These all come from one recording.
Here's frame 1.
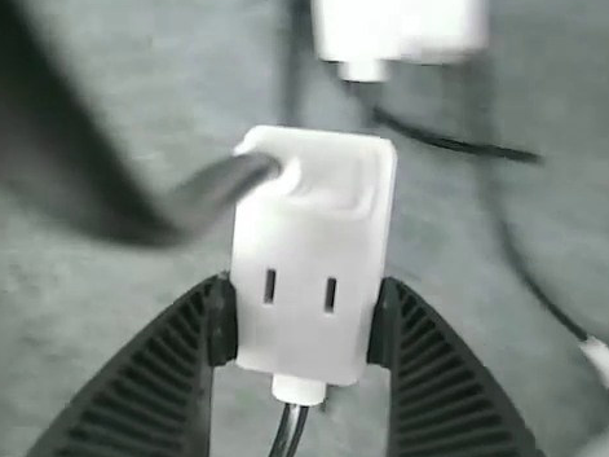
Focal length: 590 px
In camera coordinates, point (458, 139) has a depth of 23.1 centimeters.
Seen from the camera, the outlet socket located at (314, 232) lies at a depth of 12.1 centimeters.
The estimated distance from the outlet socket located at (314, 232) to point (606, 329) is 17.7 centimeters.
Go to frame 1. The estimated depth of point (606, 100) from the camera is 22.6 centimeters.
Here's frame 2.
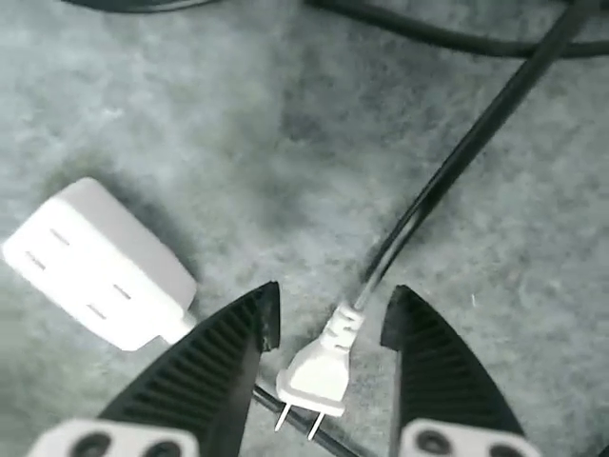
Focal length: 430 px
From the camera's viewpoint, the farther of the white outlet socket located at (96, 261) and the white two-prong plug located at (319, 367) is the white two-prong plug.
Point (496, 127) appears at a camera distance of 12.0 centimeters.
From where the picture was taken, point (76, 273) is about 13.7 centimeters away.
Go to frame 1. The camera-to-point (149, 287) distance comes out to 24.9 centimeters.
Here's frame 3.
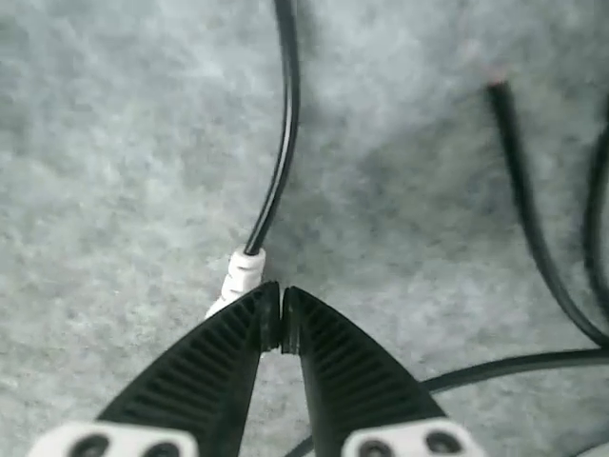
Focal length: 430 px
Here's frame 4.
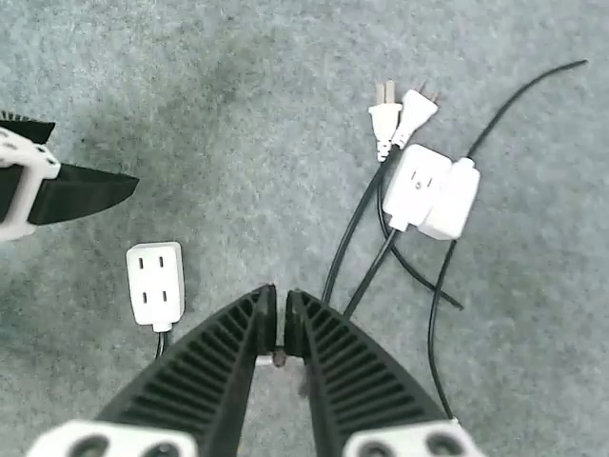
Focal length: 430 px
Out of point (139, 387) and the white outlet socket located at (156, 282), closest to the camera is point (139, 387).
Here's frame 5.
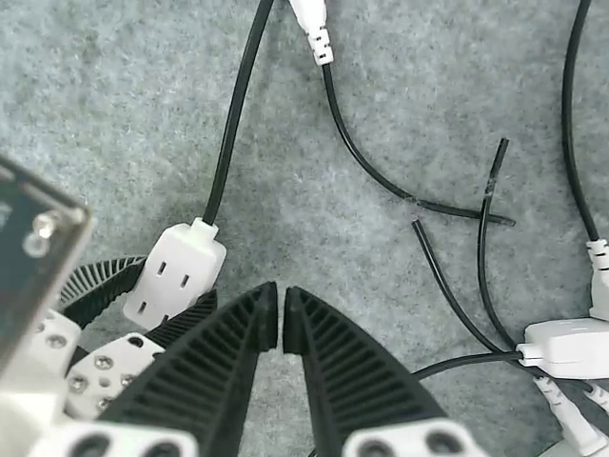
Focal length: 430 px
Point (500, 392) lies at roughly 23.0 centimeters from the camera.
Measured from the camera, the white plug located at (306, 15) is 19.3 centimeters away.
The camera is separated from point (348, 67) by 20.6 centimeters.
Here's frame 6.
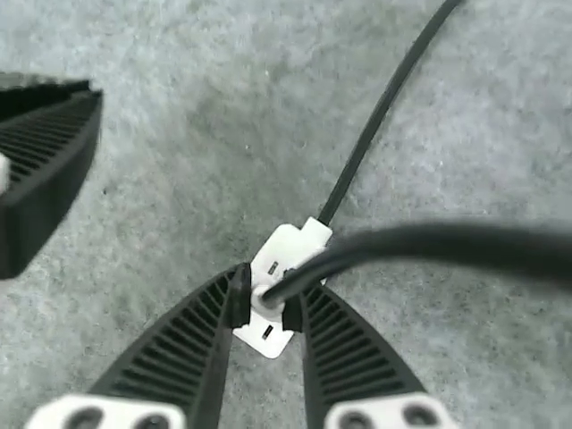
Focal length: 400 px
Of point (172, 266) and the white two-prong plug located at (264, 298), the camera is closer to the white two-prong plug located at (264, 298).
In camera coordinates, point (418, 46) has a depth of 18.2 centimeters.
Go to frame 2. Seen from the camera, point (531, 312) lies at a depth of 14.6 centimeters.
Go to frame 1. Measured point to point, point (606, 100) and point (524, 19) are 4.5 centimeters apart.
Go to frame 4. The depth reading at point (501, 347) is 31.6 centimeters.
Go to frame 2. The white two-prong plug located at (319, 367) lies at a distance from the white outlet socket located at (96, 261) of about 8.5 centimeters.
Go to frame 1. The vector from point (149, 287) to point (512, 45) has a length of 17.6 centimeters.
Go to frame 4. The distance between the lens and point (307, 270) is 30.3 centimeters.
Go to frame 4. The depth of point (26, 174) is 18.8 centimeters.
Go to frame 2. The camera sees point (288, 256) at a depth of 14.8 centimeters.
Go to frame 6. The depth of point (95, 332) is 20.1 centimeters.
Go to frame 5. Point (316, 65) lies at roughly 20.6 centimeters from the camera.
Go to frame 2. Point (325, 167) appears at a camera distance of 13.3 centimeters.
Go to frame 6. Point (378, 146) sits 18.3 centimeters from the camera.
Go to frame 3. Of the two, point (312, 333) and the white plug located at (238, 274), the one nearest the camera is point (312, 333).
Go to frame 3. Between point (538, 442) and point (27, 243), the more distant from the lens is point (538, 442).
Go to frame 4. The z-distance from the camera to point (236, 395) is 9.6 centimeters.
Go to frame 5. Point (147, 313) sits 19.8 centimeters from the camera.
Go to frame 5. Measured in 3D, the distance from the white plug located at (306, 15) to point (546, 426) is 24.3 centimeters.
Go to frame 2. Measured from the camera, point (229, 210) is 14.4 centimeters away.
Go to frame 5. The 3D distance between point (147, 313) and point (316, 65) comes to 14.0 centimeters.
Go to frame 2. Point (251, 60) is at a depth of 12.2 centimeters.
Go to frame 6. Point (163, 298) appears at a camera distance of 19.7 centimeters.
